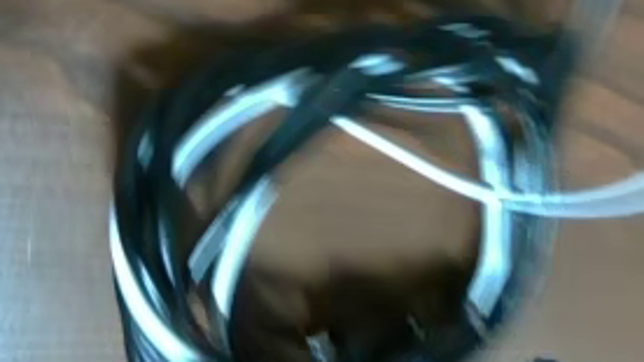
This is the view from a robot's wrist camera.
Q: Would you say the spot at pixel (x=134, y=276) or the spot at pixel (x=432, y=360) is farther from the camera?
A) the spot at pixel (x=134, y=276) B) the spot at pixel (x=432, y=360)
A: B) the spot at pixel (x=432, y=360)
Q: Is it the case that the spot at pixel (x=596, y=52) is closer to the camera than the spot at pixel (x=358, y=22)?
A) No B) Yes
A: A) No
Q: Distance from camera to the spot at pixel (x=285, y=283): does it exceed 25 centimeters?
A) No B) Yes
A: A) No
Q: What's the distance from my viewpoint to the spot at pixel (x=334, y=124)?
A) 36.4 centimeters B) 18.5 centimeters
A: B) 18.5 centimeters
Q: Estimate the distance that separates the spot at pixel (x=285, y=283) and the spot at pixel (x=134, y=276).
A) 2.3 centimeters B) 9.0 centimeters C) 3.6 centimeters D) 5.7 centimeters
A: D) 5.7 centimeters
